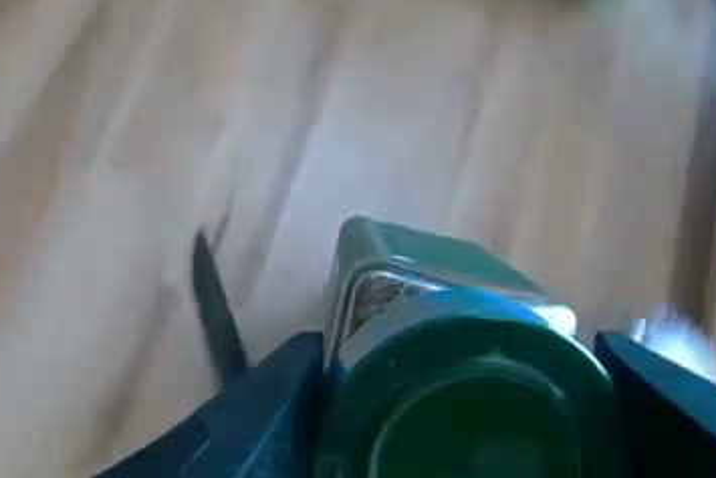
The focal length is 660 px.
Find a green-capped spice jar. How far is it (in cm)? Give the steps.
Position in the image: (470, 444)
Endpoints: (329, 407), (618, 433)
Size in the image = sqrt((618 - 329)^2 + (433 - 407)^2) = 290 px
True size: about 3.9 cm
Depth = focal length * true size / size in the image = 660 * 3.9 / 290 = 8.9 cm
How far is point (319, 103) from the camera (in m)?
0.353
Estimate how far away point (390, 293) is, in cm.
11.2
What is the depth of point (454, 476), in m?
0.085
